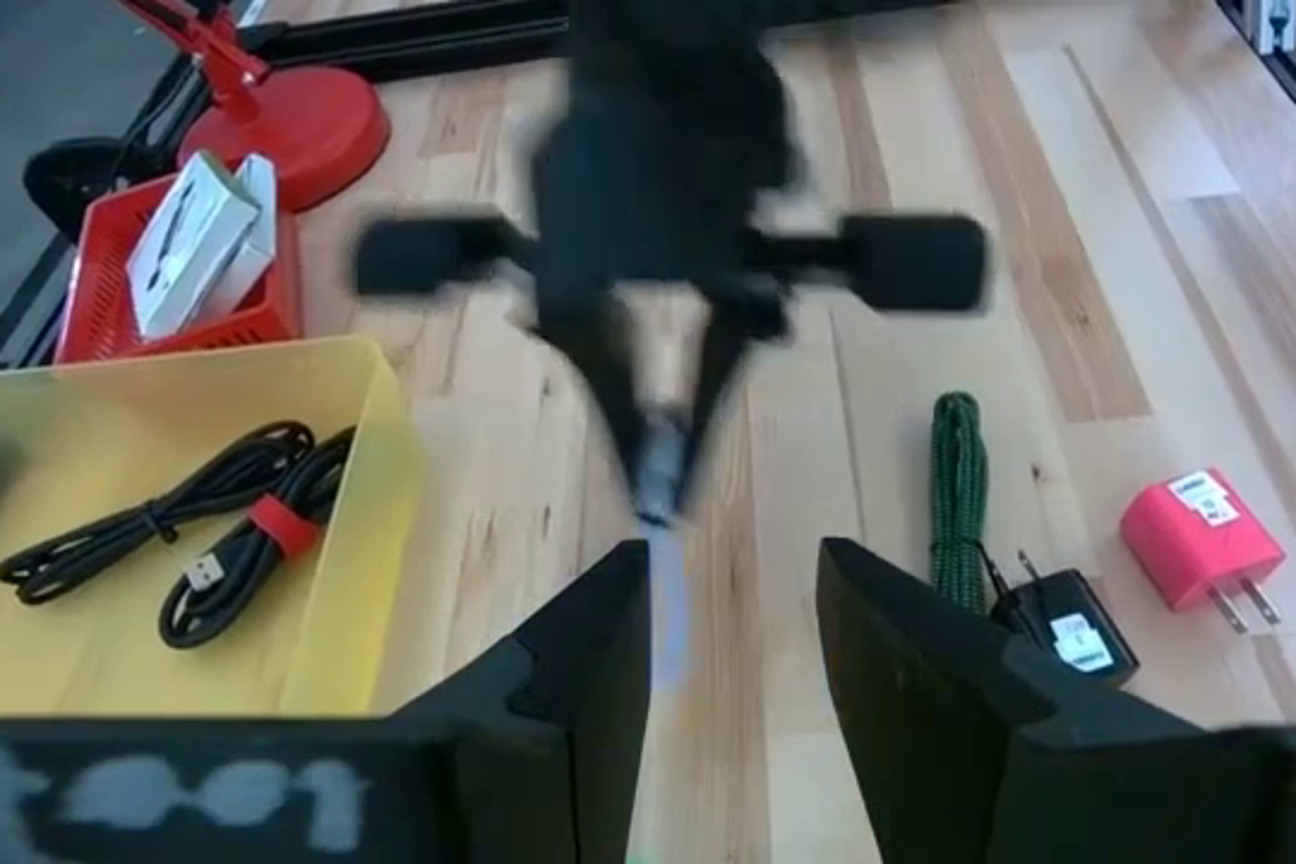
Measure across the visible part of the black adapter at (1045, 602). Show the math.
Actual size ≈ 6.1 cm
Edges: (987, 568), (1134, 654)
Apparent size = √((1134 - 987)² + (654 - 568)²) = 170 px
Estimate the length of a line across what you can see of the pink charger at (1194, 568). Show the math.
Actual size ≈ 4.2 cm
Edges: (1161, 596), (1256, 519)
Apparent size = √((1256 - 1161)² + (596 - 519)²) = 122 px
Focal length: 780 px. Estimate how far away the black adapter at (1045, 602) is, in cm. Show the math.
Depth = focal length × actual size / apparent size = 780 × 6.1 / 170 = 28.0 cm
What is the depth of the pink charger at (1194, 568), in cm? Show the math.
Depth = focal length × actual size / apparent size = 780 × 4.2 / 122 = 26.9 cm
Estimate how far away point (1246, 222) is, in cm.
39.7
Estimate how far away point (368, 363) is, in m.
0.350
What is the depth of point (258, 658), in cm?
33.5
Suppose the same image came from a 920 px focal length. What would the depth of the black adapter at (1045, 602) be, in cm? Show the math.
Depth = focal length × actual size / apparent size = 920 × 6.1 / 170 = 33.0 cm
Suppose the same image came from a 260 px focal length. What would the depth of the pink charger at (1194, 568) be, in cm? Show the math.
Depth = focal length × actual size / apparent size = 260 × 4.2 / 122 = 9.0 cm
